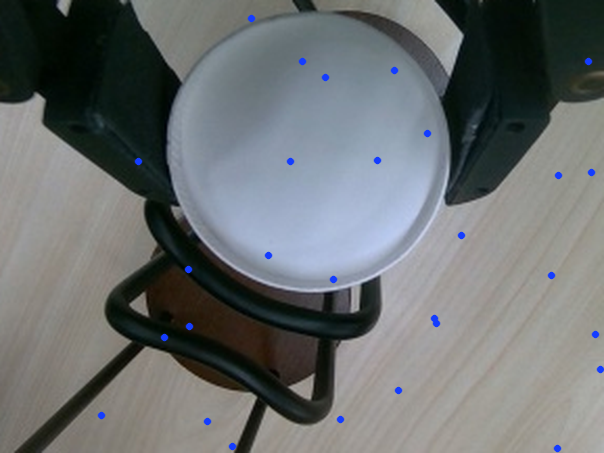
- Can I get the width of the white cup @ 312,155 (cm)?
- about 5.1 cm
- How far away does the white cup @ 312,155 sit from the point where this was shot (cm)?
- about 8.2 cm
